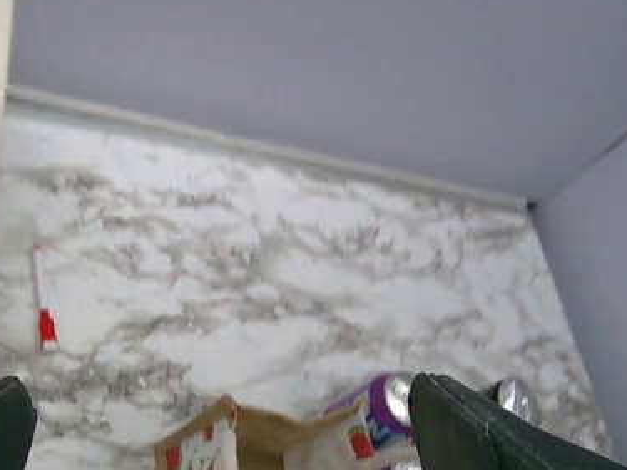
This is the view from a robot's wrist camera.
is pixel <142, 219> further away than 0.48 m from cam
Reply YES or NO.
YES
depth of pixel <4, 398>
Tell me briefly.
That's 0.123 m.
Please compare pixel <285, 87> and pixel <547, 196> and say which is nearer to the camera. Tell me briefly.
Pixel <285, 87>, I think.
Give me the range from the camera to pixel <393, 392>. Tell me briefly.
It's roughly 0.607 m from the lens.
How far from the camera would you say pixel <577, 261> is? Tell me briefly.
Estimated at 1.038 m.
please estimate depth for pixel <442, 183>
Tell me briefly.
About 1.008 m.
